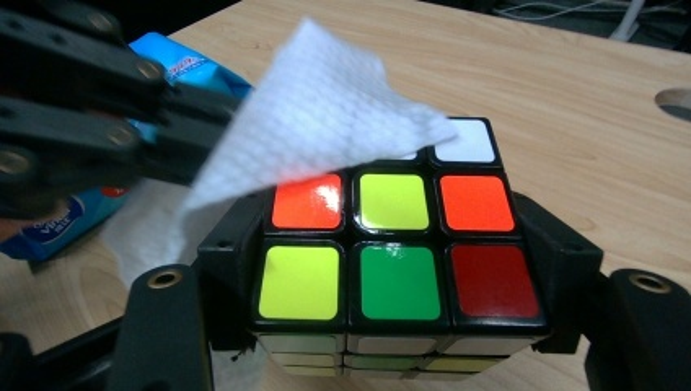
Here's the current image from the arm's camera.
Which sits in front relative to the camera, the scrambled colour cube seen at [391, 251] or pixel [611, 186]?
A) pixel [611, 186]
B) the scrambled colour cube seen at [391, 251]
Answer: B
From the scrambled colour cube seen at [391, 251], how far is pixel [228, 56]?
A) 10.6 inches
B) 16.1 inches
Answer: B
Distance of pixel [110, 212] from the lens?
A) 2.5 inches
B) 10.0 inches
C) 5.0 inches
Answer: B
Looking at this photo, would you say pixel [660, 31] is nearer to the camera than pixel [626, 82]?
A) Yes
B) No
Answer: B
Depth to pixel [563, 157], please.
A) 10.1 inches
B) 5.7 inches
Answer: A
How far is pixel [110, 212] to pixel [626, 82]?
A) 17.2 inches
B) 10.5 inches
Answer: A
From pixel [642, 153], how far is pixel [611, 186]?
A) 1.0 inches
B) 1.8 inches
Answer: B
